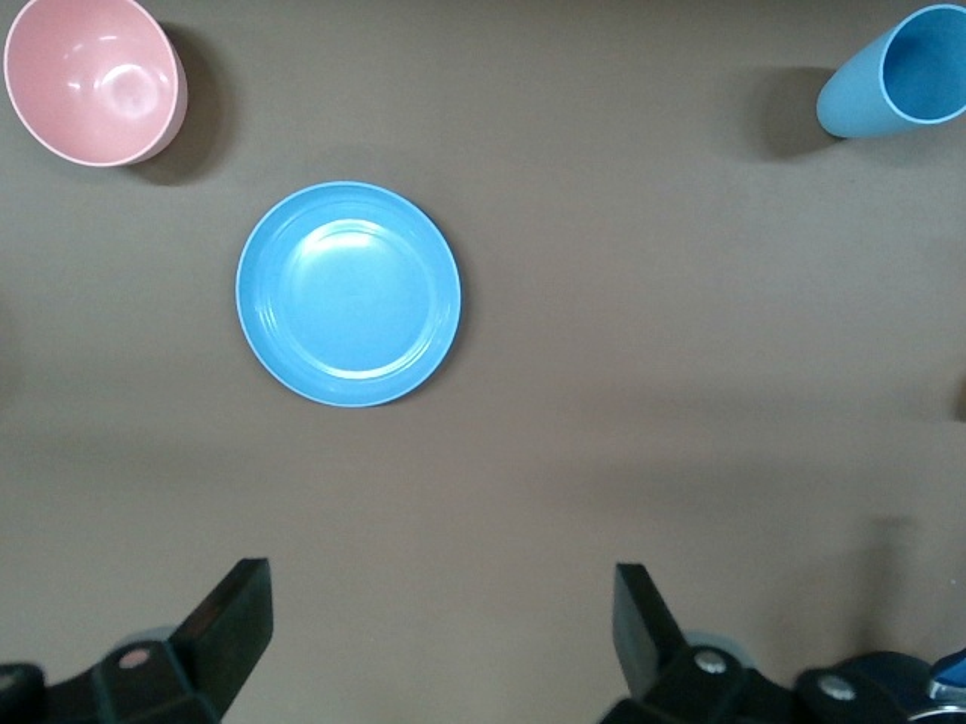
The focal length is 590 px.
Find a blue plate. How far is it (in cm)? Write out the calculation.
Position in the image: (347, 285)
Endpoints: (236, 294), (459, 294)
Apparent size = 459 - 236 = 223 px
True size ~ 20.0 cm
Distance from the camera = focal length * true size / apparent size = 590 * 20.0 / 223 = 52.9 cm
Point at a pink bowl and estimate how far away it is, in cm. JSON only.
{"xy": [92, 68], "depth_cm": 49.6}
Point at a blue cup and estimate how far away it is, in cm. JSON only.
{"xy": [903, 83], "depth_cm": 47.9}
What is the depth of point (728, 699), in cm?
9.6
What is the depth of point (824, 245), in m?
0.53
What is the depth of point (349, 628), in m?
0.60
